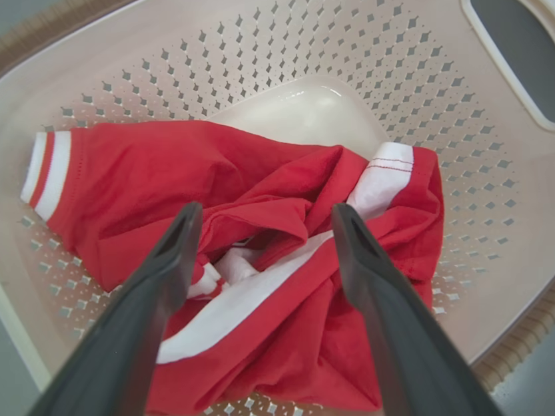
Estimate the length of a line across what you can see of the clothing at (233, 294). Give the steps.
Actual span: about 16.4 cm
Edge pixels: (230, 126), (235, 399)
Apparent span = sqrt((235 - 230)^2 + (399 - 126)^2) = 273 px
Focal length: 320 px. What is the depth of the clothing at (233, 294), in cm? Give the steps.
Distance = focal length * actual span / apparent span = 320 * 16.4 / 273 = 19.2 cm
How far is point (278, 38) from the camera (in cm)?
23.9
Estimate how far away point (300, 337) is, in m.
0.140
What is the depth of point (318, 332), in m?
0.139
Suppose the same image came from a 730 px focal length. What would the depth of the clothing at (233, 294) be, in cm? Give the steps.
Distance = focal length * actual span / apparent span = 730 * 16.4 / 273 = 43.9 cm
